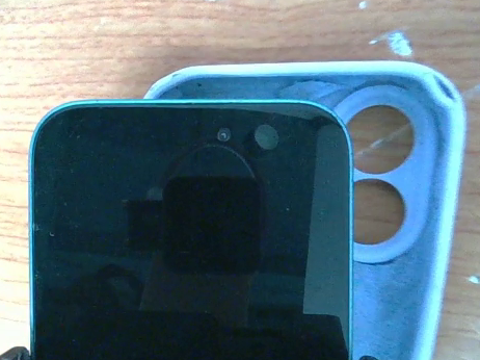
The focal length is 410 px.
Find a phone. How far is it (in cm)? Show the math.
Position in the image: (191, 222)
Edges: (31, 291), (350, 291)
Size in pixels = 350 - 31 = 319 px
Actual size ≈ 7.0 cm
Depth = focal length · actual size / size in pixels = 410 · 7.0 / 319 = 9.0 cm
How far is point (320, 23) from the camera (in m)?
0.100
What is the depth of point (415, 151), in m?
0.096
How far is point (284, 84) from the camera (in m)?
0.102
